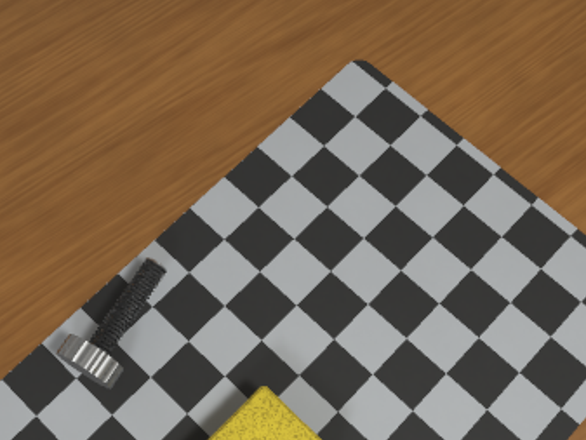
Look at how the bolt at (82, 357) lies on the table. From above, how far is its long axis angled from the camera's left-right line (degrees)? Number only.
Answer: 60
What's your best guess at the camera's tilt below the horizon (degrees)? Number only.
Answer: 66
